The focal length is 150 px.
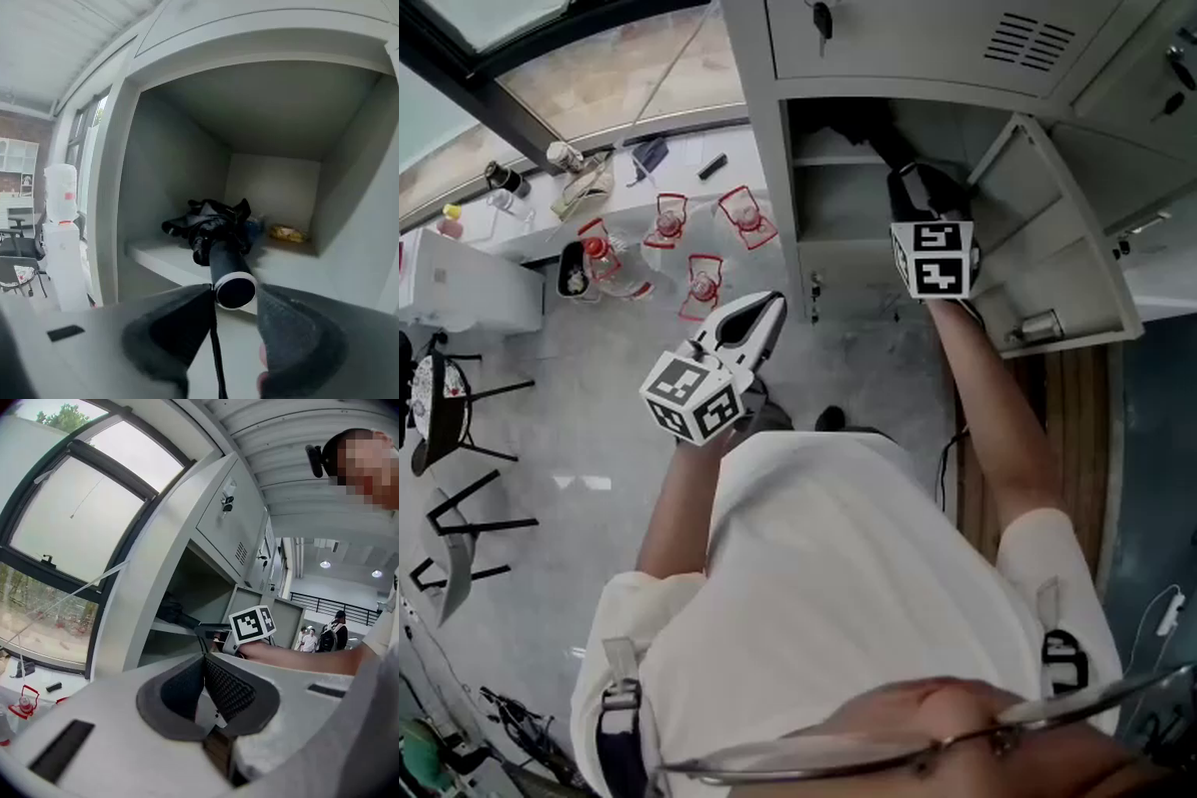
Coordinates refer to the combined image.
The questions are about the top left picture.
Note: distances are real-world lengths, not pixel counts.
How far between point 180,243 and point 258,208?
0.295 m

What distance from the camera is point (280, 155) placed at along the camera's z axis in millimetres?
399

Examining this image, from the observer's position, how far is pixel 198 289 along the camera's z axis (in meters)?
0.091

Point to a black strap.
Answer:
(220, 380)

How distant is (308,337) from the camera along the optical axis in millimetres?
41

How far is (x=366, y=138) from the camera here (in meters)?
0.097

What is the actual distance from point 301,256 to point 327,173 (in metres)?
0.206

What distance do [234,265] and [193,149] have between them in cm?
27.5

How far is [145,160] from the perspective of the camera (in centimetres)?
23.7

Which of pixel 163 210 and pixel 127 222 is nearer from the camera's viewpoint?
pixel 127 222

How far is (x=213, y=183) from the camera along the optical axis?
434 mm

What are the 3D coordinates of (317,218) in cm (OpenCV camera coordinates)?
(28.3, 4.5, 29.8)

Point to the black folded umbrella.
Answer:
(213, 225)

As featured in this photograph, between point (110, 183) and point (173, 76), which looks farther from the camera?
point (110, 183)

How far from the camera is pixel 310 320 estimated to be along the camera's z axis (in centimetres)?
4.3

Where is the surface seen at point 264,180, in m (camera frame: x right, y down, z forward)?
(0.198, -0.064, 0.439)

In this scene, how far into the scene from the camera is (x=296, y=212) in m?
0.381

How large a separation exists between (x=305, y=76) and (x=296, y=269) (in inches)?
9.54

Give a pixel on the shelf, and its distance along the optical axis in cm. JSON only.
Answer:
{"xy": [159, 256], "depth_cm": 19.5}

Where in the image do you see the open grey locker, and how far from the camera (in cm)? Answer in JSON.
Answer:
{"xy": [362, 167], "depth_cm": 10.7}

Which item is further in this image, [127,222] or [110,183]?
[127,222]
